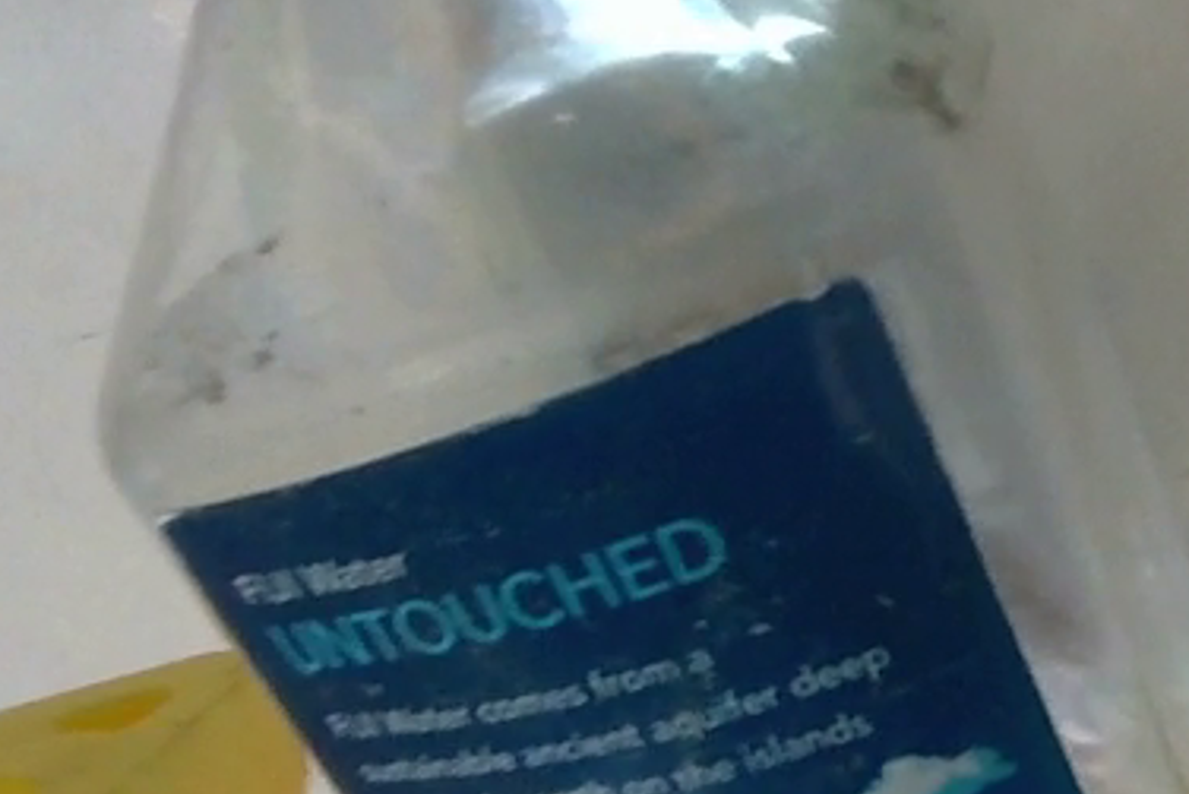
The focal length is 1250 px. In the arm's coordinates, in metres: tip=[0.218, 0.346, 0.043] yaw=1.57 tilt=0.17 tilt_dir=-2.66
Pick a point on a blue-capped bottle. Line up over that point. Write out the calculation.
Blue-capped bottle: pixel (690, 558)
Going straight down, the gripper lands at: (793, 716)
Gap right in the picture ≈ -0.004 m
Gap up in the picture ≈ 0.026 m
Picture right, in the arm's axes = (cos(yaw), sin(yaw)) = (cos(1.57), sin(1.57)) = (0.001, 1.000)
Picture up, in the arm's axes = (-sin(yaw), cos(yaw)) = (-1.000, 0.001)
Move = gap right · picture right + gap up · picture up = -0.004 · (0.001, 1.000) + 0.026 · (-1.000, 0.001) = (-0.026, -0.004) m
Goal = tip + move = (0.218, 0.346) + (-0.026, -0.004) = (0.192, 0.342) m
Length of the move = √((-0.026)² + (-0.004)²) = 0.026 m
Already lined up (within 0.02 m)? 0.026 ≥ 0.02, so no
